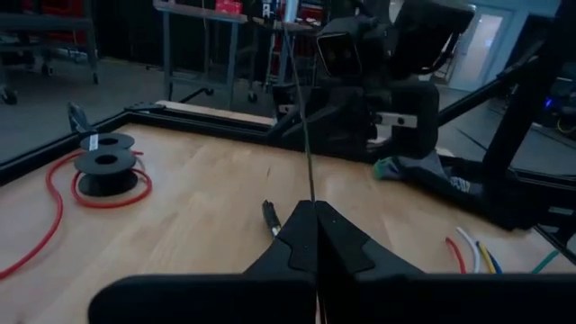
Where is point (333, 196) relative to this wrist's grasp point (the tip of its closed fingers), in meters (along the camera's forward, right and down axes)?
(0.326, 0.055, 0.029)

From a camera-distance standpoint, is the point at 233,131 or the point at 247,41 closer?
the point at 233,131

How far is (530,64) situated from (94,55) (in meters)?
3.89

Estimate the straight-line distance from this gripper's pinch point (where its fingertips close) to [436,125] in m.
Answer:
0.18

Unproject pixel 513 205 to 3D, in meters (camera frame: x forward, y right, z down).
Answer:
(0.450, 0.349, 0.064)

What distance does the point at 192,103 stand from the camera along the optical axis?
119.56 inches

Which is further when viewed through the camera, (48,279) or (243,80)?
(243,80)

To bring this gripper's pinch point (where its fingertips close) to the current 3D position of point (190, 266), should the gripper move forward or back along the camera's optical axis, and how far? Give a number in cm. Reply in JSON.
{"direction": "forward", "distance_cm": 16.7}

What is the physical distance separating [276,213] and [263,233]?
1.68 inches

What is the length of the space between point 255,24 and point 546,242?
2.61 m

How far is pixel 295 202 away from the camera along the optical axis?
40.7 cm

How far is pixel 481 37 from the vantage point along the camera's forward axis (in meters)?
4.62

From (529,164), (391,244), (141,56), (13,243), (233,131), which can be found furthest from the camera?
(141,56)

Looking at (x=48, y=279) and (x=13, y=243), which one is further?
(x=13, y=243)

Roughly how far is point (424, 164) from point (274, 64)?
10.197 ft

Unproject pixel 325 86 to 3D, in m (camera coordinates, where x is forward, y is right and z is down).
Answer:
(0.287, 0.035, -0.076)

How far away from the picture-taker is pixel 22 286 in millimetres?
232

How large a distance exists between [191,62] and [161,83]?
55.0 cm

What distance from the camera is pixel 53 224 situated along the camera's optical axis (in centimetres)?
28.1

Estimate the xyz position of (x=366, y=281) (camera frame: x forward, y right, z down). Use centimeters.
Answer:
(5.6, 1.5, 2.2)

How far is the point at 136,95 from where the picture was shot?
10.072 feet

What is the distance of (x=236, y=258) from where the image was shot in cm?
29.5

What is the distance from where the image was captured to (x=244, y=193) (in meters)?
0.40

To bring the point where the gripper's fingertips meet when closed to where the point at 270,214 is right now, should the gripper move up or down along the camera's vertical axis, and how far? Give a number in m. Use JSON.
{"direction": "down", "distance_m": 0.040}

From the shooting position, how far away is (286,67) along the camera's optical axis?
8.210ft

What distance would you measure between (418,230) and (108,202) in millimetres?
393

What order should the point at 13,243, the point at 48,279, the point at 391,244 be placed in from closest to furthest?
1. the point at 48,279
2. the point at 13,243
3. the point at 391,244
